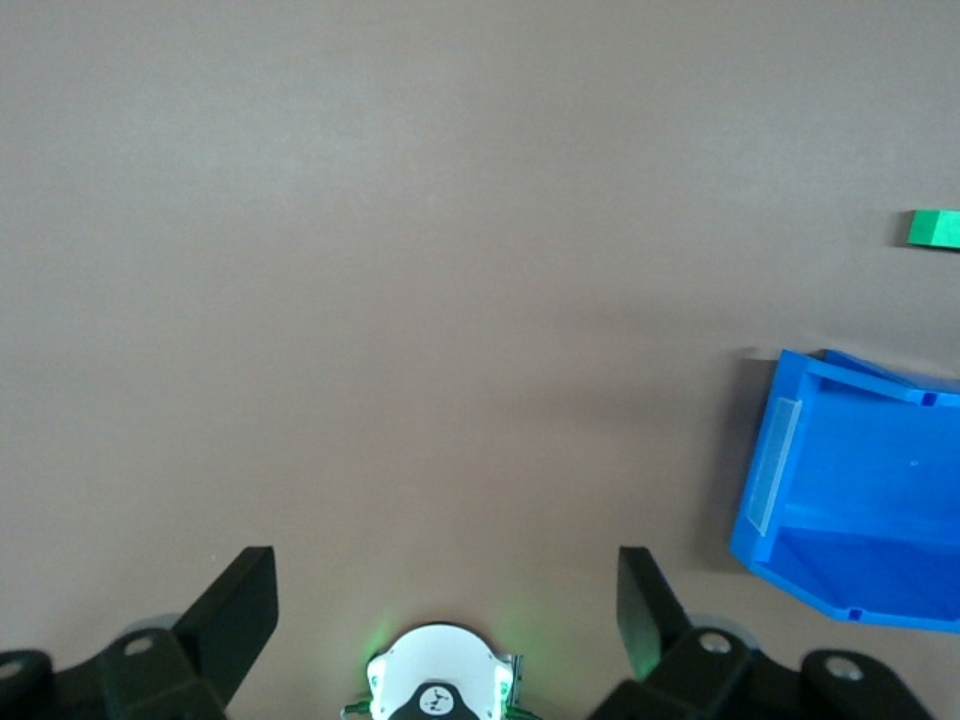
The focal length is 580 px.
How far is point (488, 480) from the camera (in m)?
0.68
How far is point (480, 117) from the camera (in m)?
0.59
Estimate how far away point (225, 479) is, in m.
0.69
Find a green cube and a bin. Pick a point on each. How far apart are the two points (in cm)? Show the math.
Green cube: pixel (936, 227), depth ~ 57.7 cm
Bin: pixel (773, 479), depth ~ 61.1 cm
Gap across the image ~ 29.8 cm
Depth gap = 61.1 - 57.7 = 3.4 cm
Straight-line distance = sqrt(gap across the image**2 + depth gap**2) = sqrt(29.8**2 + 3.4**2) = 30.0 cm
